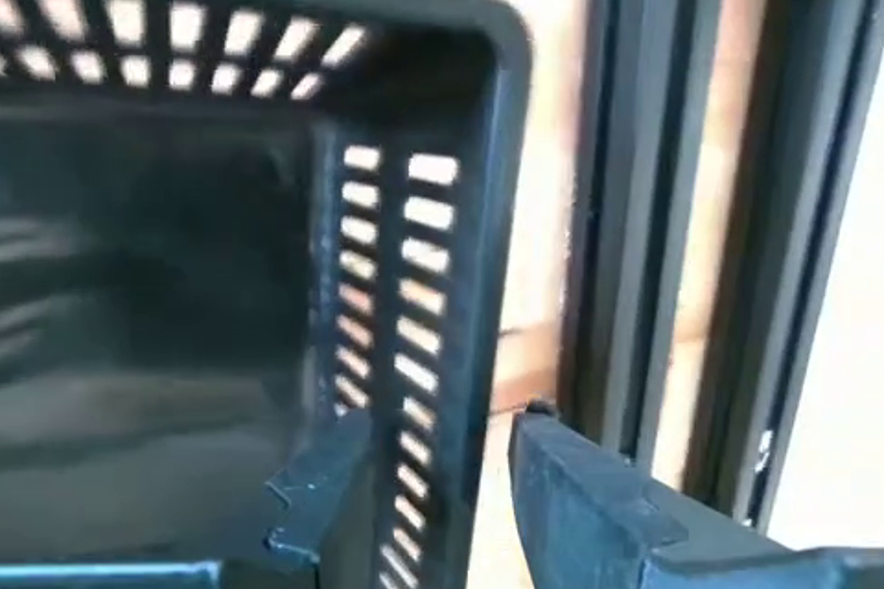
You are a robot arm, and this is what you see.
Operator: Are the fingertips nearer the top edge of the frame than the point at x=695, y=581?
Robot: Yes.
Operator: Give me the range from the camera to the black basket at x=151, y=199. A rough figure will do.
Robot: Around 5 inches.
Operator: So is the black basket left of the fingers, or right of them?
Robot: Left.
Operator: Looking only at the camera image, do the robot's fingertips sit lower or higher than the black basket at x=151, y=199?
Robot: Lower.
